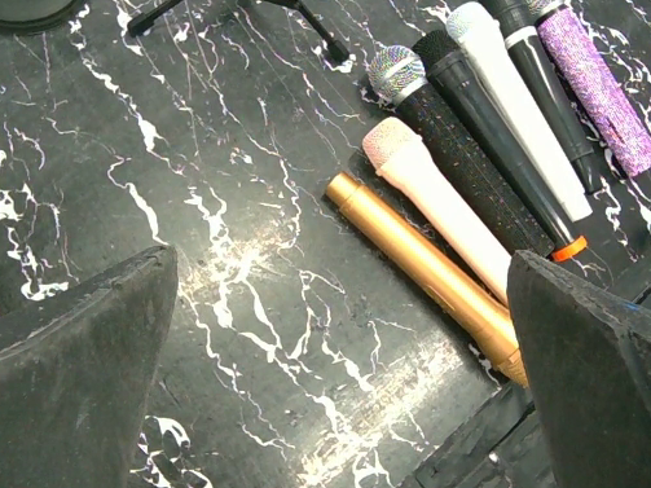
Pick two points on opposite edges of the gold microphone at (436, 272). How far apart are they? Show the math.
Actual span ≈ 3.5 cm
Opposite edges: (421, 289), (451, 258)
Apparent span = √((451 − 421)² + (289 − 258)²) = 43 px
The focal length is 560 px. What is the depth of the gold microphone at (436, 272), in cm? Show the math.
Distance from the camera = focal length × actual span / apparent span = 560 × 3.5 / 43 = 45.6 cm
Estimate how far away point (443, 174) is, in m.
0.503
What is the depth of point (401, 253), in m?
0.461
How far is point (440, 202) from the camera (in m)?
0.478
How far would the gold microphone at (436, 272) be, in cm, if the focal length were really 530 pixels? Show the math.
Distance from the camera = focal length × actual span / apparent span = 530 × 3.5 / 43 = 43.1 cm
